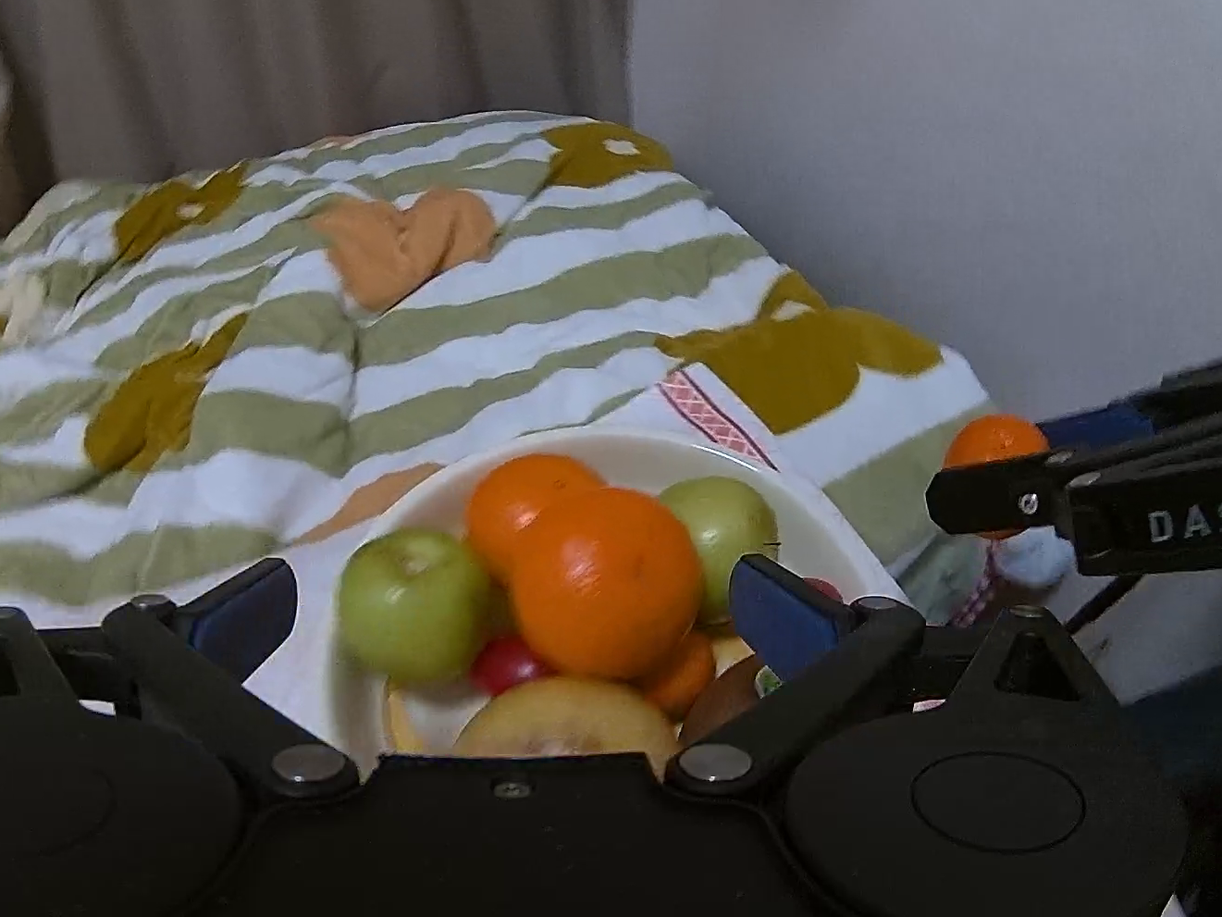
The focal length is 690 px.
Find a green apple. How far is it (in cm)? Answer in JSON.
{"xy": [413, 605], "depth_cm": 20.6}
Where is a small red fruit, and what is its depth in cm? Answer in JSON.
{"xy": [506, 665], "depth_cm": 21.6}
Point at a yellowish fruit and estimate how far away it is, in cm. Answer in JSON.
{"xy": [566, 725], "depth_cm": 16.1}
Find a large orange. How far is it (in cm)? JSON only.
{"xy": [604, 580], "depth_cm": 18.4}
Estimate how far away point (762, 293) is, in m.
0.657
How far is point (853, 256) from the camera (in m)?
0.816
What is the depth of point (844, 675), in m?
0.076
